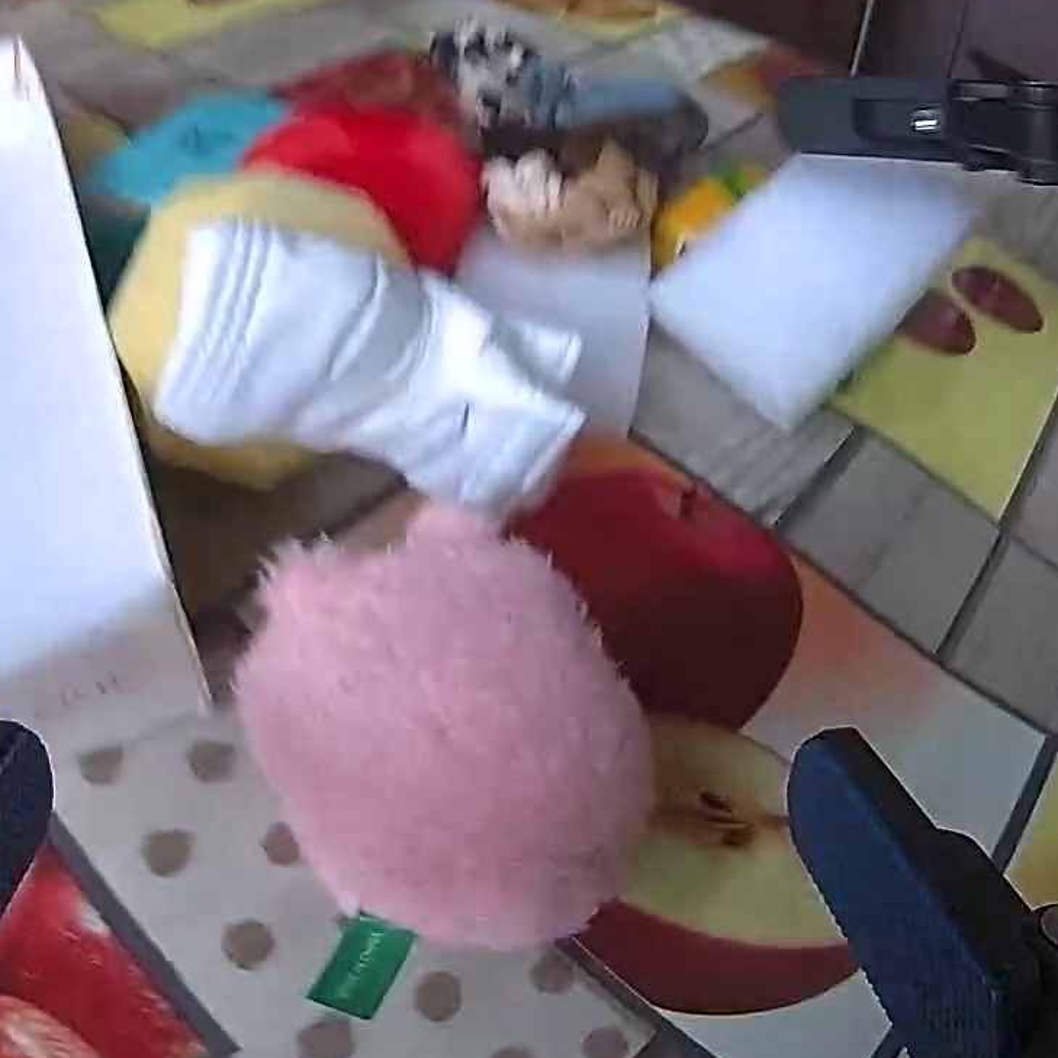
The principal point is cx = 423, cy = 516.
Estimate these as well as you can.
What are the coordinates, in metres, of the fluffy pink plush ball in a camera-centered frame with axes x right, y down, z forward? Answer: [0.005, 0.035, 0.126]
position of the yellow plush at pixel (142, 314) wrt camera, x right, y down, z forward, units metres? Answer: [-0.057, -0.038, 0.179]
